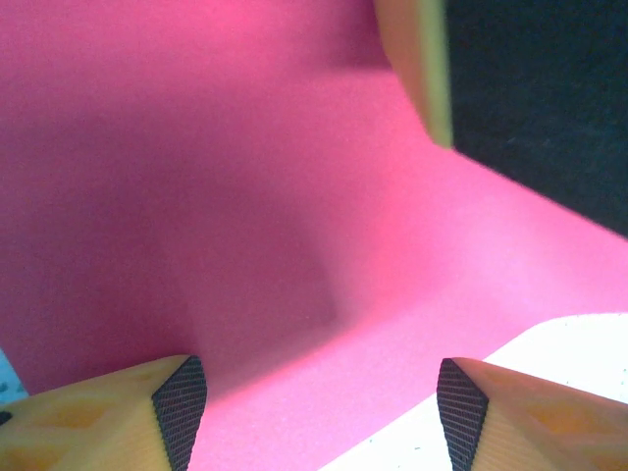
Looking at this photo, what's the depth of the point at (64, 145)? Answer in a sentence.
It's roughly 0.073 m from the lens.

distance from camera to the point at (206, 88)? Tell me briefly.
0.082 m.

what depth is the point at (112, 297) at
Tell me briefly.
0.081 m from the camera.

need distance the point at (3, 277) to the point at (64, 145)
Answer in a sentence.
That's roughly 0.028 m.

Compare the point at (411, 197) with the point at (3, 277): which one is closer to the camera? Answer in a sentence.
The point at (3, 277) is closer to the camera.

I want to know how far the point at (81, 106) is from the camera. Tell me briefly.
Looks like 0.073 m.

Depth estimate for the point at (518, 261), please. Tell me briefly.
Roughly 0.139 m from the viewpoint.

